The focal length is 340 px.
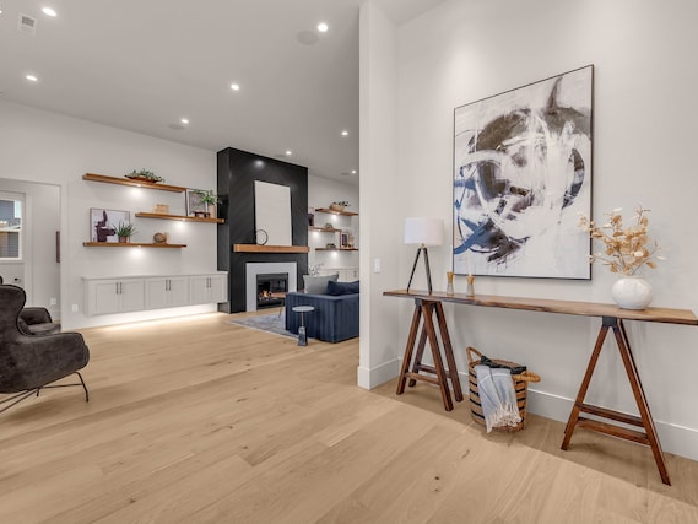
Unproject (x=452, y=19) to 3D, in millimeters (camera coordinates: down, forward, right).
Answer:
(-2041, 2901, 860)

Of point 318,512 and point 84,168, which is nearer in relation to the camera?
point 318,512

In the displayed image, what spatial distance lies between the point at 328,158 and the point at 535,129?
5.52 metres

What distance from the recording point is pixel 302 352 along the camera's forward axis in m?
4.07

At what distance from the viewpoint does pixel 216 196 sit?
6962 millimetres

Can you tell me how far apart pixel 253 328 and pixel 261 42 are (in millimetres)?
3900

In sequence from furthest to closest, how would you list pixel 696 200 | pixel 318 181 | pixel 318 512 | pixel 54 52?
pixel 318 181
pixel 54 52
pixel 696 200
pixel 318 512

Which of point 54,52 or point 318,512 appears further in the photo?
point 54,52

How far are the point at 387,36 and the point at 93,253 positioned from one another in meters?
5.46

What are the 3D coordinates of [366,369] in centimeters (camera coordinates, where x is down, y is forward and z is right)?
(94, 297, 14)

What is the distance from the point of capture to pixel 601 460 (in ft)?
6.47

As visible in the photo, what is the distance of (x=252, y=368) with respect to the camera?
11.4ft

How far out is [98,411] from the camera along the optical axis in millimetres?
2511

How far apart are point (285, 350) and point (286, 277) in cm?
373

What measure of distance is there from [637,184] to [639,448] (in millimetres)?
1594

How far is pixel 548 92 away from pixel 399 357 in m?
2.45

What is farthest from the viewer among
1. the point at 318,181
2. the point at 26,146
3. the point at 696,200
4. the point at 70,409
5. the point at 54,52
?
the point at 318,181

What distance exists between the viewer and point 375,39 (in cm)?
298

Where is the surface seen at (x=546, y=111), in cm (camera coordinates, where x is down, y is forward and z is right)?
(-106, 244, 138)

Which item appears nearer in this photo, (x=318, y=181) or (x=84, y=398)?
(x=84, y=398)

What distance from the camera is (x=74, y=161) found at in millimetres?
5238

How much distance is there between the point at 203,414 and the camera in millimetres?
2480

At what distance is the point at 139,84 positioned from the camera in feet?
13.9
